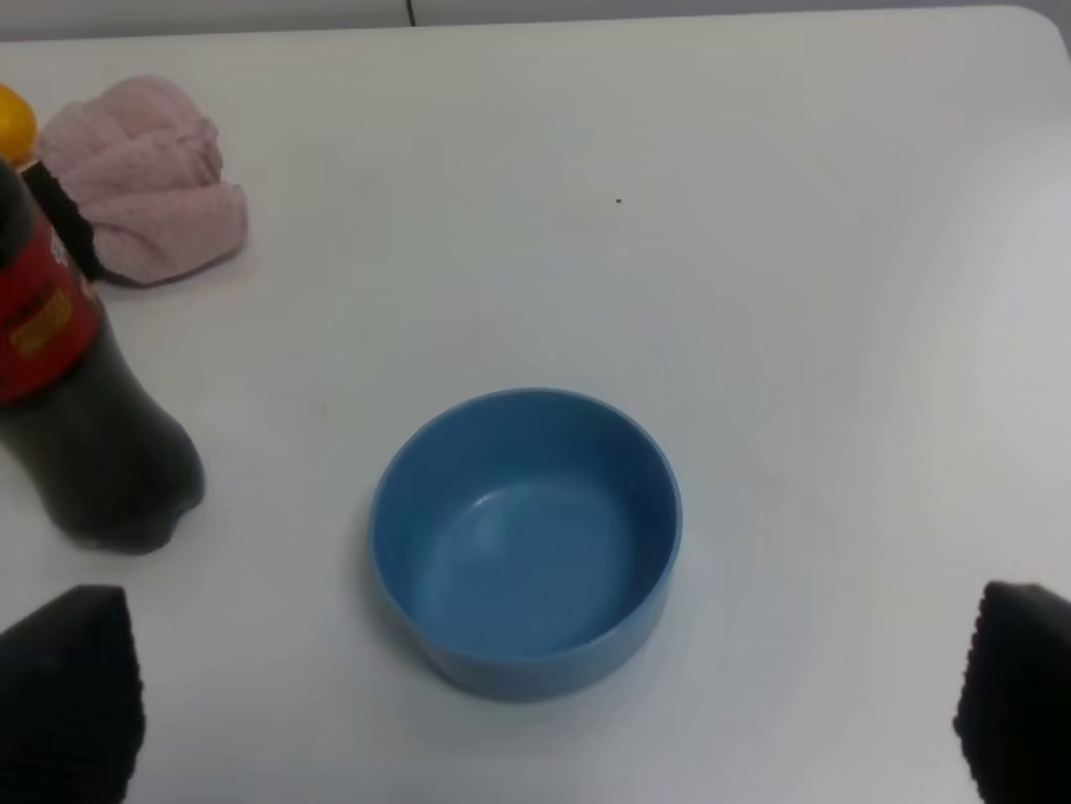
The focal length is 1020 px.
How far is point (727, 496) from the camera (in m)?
0.421
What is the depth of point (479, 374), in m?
0.472
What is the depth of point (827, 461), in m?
0.428
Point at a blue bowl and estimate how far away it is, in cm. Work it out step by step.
Location: (526, 535)
Edge pixels: (402, 625), (661, 452)
Size in pixels = √((661 - 402)² + (625 - 452)²) = 311 px
Real size ≈ 11.4 cm
Distance = focal length × real size / size in pixels = 1020 × 11.4 / 311 = 37.4 cm
